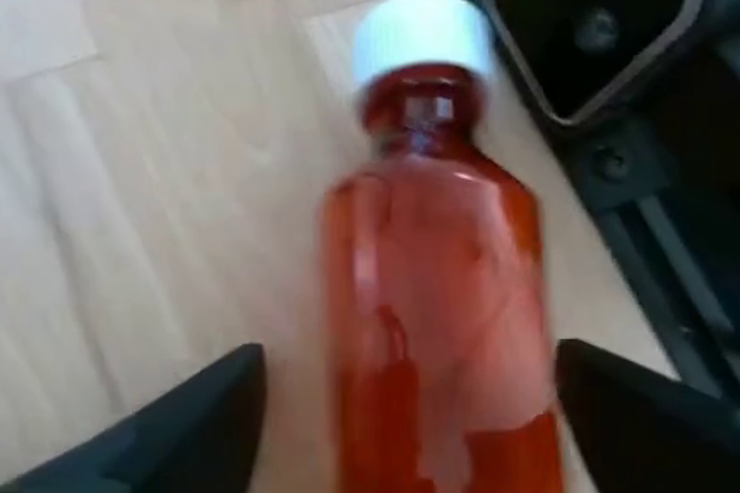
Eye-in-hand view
(1) Can you see a red bottle? (Y/N)
Solution: Y
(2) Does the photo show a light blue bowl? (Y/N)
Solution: N
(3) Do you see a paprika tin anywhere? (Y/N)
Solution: N
